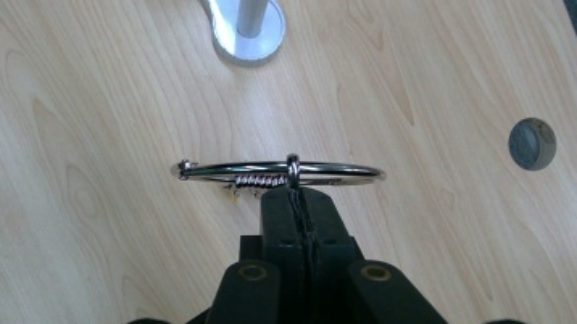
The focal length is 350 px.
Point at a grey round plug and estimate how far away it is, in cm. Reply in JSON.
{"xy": [532, 142], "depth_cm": 32.2}
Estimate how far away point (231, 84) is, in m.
0.29
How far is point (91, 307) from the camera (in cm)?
27.1
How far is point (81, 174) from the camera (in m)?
0.27
